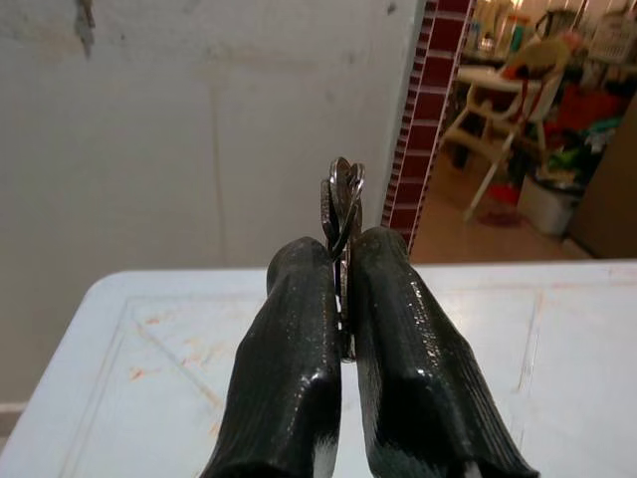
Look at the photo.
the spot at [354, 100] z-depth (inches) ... 26
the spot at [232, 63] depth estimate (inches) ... 24
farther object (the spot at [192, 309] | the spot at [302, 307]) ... spot at [192, 309]
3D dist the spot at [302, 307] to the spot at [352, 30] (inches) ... 25
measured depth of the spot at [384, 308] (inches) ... 3
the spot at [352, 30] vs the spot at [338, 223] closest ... spot at [338, 223]
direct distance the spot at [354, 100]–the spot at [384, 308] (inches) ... 25
